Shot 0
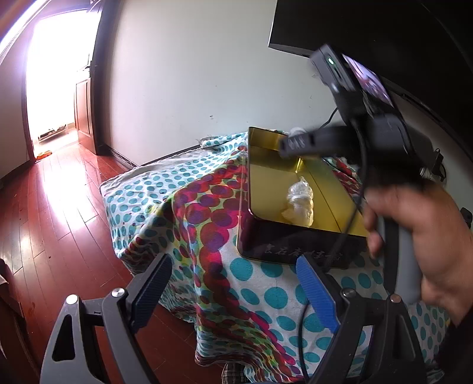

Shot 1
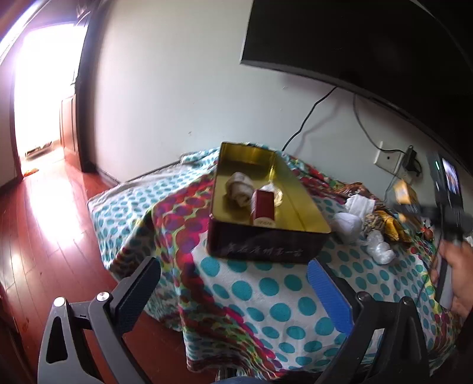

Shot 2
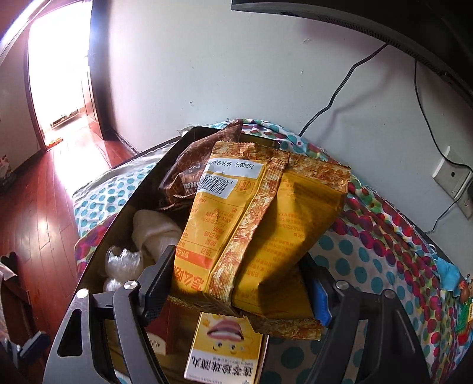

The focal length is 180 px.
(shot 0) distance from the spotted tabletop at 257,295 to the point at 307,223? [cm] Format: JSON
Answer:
{"value_cm": 10.7}
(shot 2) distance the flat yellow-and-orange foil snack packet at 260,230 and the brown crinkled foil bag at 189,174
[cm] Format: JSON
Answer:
{"value_cm": 9.7}
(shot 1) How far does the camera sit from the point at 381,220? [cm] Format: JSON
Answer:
{"value_cm": 26.3}
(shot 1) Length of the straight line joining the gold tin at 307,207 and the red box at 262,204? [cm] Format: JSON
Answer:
{"value_cm": 8.9}
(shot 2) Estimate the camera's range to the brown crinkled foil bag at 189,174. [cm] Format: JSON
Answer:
{"value_cm": 16.0}
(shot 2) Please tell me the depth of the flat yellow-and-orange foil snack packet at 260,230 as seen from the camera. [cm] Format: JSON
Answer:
{"value_cm": 9.0}
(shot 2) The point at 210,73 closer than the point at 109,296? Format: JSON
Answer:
{"value": false}
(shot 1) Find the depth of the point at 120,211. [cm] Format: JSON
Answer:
{"value_cm": 44.5}
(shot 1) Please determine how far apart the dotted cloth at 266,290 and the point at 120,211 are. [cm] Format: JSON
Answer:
{"value_cm": 44.8}
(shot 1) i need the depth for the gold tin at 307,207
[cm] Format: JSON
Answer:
{"value_cm": 27.5}
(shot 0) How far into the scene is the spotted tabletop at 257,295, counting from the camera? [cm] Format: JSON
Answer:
{"value_cm": 16.4}
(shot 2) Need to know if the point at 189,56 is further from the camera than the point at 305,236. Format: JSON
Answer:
{"value": true}
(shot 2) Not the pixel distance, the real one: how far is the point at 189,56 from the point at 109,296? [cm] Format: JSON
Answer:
{"value_cm": 66.3}
